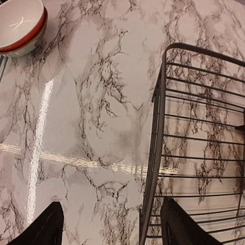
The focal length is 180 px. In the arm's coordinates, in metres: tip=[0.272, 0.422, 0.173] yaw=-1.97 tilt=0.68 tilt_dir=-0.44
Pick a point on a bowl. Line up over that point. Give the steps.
Bowl: pixel (13, 26)
Going straight down, the gripper lands at: (106, 178)
Error right in the image ≈ -0.171 m
Error up in the image ≈ 0.253 m
Image right, in the arm's axes = (cos(yaw), sin(yaw)) = (cos(-1.97), sin(-1.97)) = (-0.389, -0.921)
Image up, in the arm's axes = (-sin(yaw), cos(yaw)) = (0.921, -0.389)
Move = error right × image right + error up × image up = -0.171 × (-0.389, -0.921) + 0.253 × (0.921, -0.389) = (0.300, 0.059) m
Target = tip + move = (0.272, 0.422) + (0.300, 0.059) = (0.572, 0.481) m
Length of the move = √(0.300² + 0.059²) = 0.306 m
Lined up before the move (within 0.02 m)? 0.306 ≥ 0.02, so no
